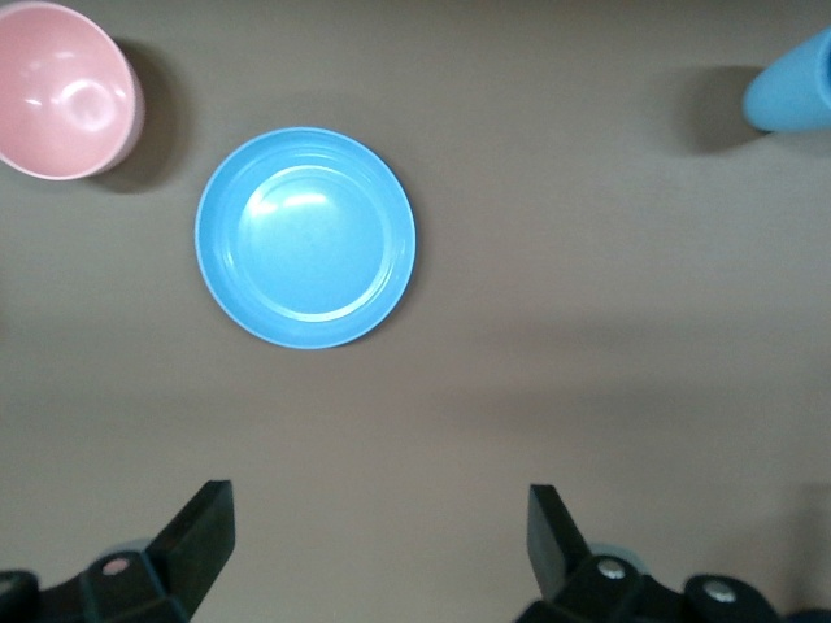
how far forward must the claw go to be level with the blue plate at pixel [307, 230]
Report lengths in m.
Approximately 0.320 m.
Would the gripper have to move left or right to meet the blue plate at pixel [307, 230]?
Left, as far as I can tell.
